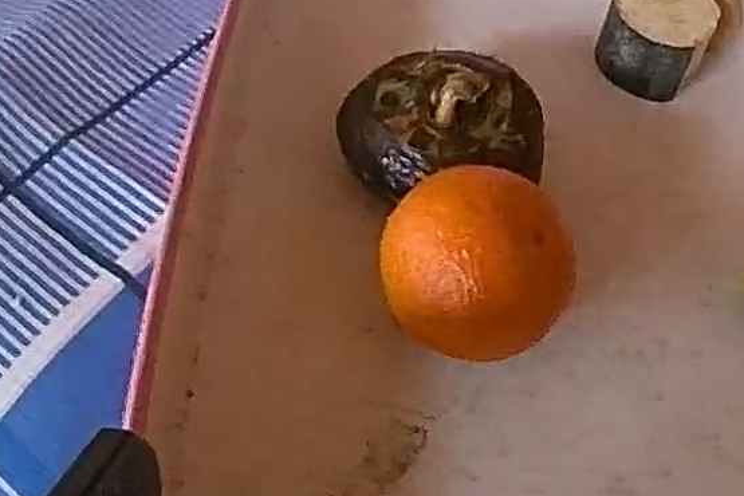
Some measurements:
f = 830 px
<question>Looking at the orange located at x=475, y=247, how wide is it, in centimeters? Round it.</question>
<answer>approximately 4 cm</answer>
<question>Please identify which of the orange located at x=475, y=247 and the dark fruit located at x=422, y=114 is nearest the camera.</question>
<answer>the orange</answer>
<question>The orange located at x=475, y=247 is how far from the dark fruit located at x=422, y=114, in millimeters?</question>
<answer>approximately 46 mm</answer>
